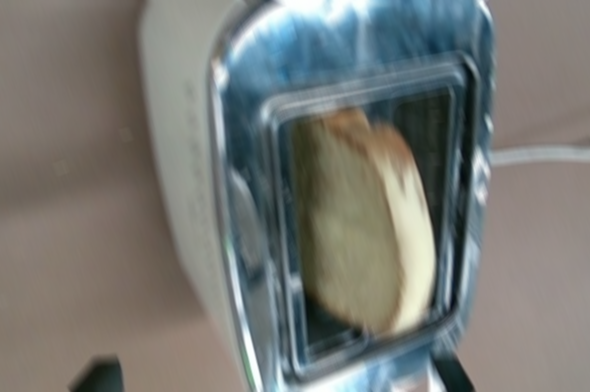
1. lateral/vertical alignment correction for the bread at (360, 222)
Go 3.2 cm to the right and 3.3 cm up.
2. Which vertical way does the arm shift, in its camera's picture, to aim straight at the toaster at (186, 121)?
Up, in the camera frame.
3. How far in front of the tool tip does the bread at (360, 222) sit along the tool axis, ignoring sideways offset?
The bread at (360, 222) is 6.2 cm ahead.
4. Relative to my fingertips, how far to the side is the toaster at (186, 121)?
4.5 cm to the left, roughly.
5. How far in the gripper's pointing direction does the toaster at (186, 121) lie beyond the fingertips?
8.0 cm in the pointing direction.
